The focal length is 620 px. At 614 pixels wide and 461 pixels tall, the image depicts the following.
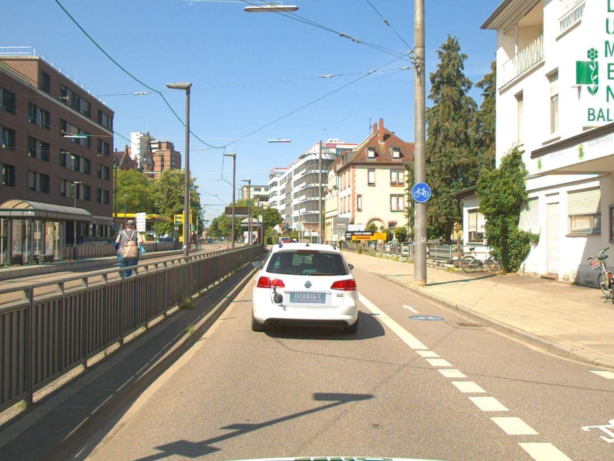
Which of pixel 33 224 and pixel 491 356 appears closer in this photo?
pixel 491 356

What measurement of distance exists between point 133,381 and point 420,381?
3079mm

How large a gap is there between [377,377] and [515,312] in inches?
271

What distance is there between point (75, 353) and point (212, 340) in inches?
145

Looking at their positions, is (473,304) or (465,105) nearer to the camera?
(473,304)

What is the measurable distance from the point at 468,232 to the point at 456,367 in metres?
23.8

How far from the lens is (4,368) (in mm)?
4595

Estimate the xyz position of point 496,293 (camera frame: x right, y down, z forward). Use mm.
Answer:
(5198, 1647, 16971)

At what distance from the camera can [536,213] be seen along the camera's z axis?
22035 millimetres

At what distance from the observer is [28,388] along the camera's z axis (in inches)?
195

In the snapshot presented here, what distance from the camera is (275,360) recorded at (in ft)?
26.3

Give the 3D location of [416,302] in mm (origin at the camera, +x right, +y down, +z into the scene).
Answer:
(2881, 1822, 16362)

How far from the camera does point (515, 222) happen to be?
24186mm

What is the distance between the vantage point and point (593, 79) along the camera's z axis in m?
16.4

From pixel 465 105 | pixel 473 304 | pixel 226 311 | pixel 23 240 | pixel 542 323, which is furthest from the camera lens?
pixel 465 105

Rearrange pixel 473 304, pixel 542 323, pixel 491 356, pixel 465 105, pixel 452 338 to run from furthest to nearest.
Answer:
1. pixel 465 105
2. pixel 473 304
3. pixel 542 323
4. pixel 452 338
5. pixel 491 356

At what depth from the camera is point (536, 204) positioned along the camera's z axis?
22.0 metres

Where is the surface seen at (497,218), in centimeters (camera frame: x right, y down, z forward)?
(769, -46, 2497)

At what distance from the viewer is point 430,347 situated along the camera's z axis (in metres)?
9.23

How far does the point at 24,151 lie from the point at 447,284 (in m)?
45.5

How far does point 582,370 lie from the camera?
739cm

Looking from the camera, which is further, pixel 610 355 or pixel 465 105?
pixel 465 105

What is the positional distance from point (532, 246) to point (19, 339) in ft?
66.1
